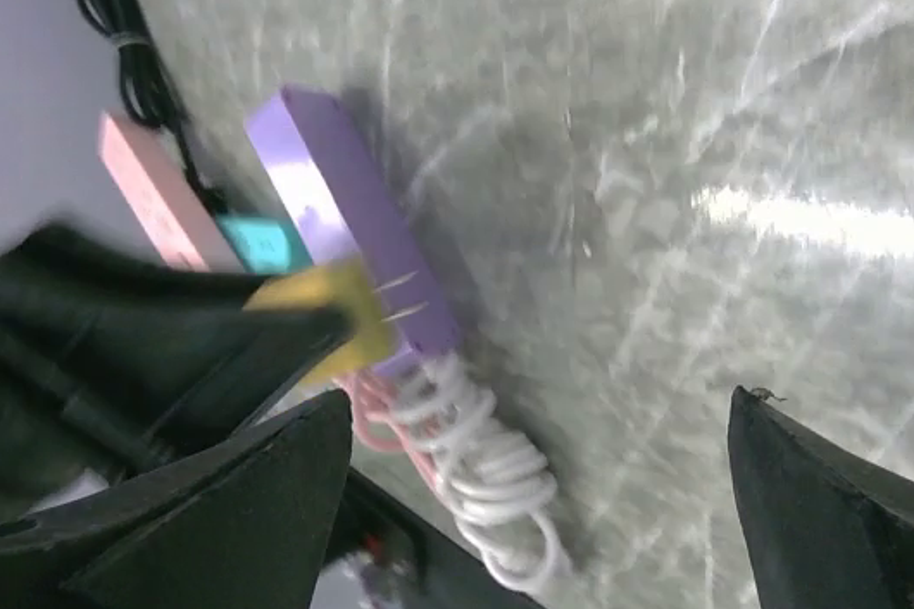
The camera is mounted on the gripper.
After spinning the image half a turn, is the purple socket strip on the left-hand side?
no

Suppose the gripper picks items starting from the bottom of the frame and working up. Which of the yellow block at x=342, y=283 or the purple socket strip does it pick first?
the yellow block

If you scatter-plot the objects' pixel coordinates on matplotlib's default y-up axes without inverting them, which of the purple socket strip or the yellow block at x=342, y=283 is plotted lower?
the purple socket strip

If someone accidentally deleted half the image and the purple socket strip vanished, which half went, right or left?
left

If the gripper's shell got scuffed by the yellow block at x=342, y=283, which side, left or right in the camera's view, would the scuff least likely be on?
right

